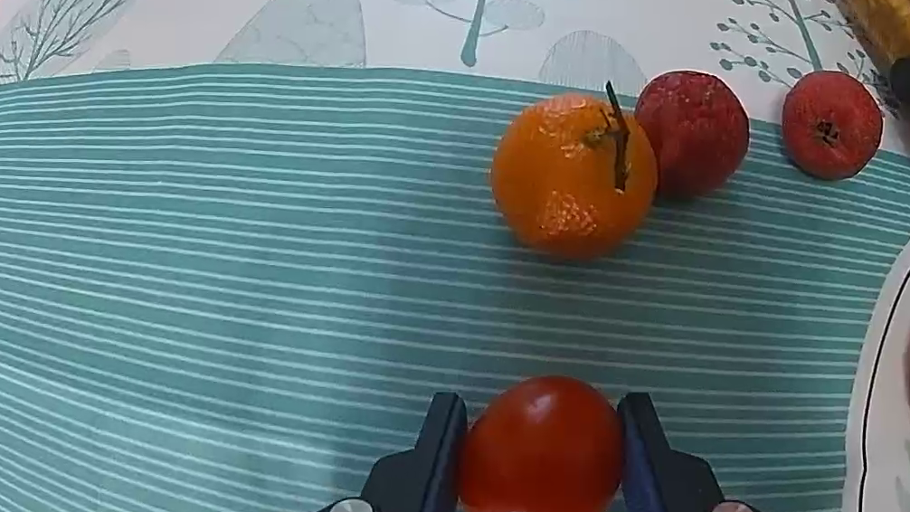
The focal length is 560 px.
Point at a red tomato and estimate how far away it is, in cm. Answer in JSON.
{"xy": [543, 455], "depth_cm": 9.9}
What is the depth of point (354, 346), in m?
0.133
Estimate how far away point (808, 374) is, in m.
0.141
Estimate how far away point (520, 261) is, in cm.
14.4
